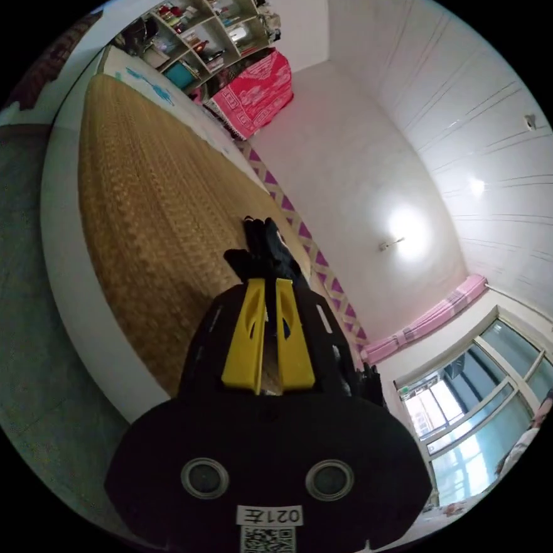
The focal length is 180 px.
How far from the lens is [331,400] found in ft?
0.159

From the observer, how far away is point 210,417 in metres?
0.042

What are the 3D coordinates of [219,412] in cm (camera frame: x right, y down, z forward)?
(-1.8, 4.3, 4.4)

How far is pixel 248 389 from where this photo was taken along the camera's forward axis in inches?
2.34

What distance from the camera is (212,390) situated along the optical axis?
5.6cm

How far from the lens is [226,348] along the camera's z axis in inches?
2.86

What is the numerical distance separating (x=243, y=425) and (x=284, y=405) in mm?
15

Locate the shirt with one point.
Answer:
(265, 256)

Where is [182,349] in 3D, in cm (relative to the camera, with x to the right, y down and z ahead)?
(-8.3, 6.5, 13.6)

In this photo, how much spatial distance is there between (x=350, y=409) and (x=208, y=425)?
0.150 ft

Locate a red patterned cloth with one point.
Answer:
[255,96]

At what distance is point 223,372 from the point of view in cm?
6.3

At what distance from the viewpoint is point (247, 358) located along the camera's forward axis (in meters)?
0.069

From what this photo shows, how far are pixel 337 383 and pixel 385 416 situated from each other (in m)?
0.023

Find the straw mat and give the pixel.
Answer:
[152, 222]

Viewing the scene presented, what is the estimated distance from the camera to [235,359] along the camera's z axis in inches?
2.69
